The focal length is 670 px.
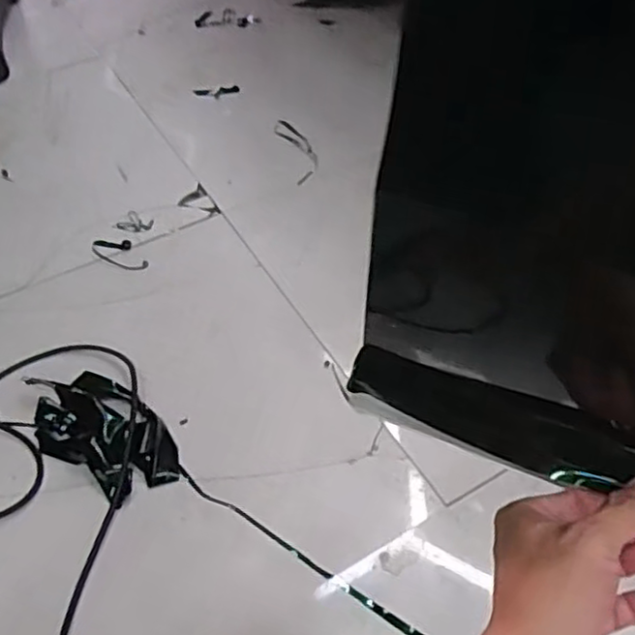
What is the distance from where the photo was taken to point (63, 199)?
3.700 ft

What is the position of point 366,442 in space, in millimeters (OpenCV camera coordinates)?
(60, 155, 830)

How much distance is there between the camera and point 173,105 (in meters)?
1.319

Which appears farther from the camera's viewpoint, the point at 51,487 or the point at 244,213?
the point at 244,213

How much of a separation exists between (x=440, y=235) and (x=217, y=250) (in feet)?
1.738

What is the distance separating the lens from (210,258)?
104.0 cm

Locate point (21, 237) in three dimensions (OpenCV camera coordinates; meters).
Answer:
(-0.466, -0.126, 1.061)

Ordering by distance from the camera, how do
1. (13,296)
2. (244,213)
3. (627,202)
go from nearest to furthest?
(627,202) → (13,296) → (244,213)

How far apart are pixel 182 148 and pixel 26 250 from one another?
1.107 feet

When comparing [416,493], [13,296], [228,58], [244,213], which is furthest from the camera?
[228,58]

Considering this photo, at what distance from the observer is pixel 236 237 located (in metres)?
1.074

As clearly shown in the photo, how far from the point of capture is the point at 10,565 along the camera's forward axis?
2.409 ft

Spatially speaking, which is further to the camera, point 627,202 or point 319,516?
point 319,516

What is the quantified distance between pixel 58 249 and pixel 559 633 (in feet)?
3.125

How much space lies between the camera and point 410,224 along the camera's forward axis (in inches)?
23.44

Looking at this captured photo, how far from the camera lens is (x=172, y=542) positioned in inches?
29.55

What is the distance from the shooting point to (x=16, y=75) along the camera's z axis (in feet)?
4.702

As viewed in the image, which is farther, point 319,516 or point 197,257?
point 197,257

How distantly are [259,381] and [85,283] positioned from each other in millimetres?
326

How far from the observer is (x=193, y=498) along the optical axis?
0.781 m

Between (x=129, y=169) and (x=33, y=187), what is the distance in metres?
0.162

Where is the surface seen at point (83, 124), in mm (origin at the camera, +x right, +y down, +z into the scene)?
(-445, -368, 1281)

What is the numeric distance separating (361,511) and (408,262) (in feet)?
1.066
